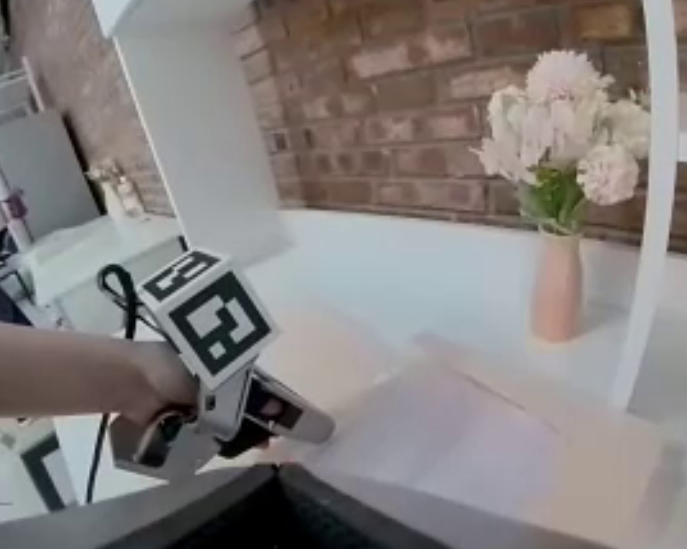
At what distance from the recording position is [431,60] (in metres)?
0.55

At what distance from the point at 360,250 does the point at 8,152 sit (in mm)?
2403

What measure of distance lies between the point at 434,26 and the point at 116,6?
1.560 feet

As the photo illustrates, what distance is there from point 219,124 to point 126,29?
24.7 centimetres

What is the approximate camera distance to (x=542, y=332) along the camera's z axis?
17.08 inches

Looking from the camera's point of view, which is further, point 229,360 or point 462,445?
point 462,445

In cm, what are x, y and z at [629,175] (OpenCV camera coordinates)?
(19.8, -6.7, 24.0)

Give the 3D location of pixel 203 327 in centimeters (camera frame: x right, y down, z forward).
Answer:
(-8.8, 3.3, 23.2)

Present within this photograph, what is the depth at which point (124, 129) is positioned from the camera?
147.4 centimetres

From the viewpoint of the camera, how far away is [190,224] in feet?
2.32

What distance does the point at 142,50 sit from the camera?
1.880 ft

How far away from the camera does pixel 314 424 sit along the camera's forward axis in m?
0.30

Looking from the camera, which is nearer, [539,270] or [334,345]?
[539,270]

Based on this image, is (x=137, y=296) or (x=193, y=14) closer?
(x=137, y=296)

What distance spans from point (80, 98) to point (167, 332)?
2.22 metres

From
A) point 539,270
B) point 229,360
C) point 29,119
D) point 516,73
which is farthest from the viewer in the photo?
point 29,119

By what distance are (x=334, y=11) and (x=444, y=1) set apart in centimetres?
20.9

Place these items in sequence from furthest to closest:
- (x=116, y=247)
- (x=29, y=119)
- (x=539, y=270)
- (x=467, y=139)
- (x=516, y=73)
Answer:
(x=29, y=119)
(x=116, y=247)
(x=467, y=139)
(x=516, y=73)
(x=539, y=270)

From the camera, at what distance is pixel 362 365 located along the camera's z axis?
46.0cm

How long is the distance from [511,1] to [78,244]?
1.77 metres

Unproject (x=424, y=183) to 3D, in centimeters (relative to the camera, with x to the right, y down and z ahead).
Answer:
(14.2, -15.8, 67.0)

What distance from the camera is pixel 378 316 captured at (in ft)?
1.80

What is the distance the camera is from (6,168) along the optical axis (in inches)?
70.20
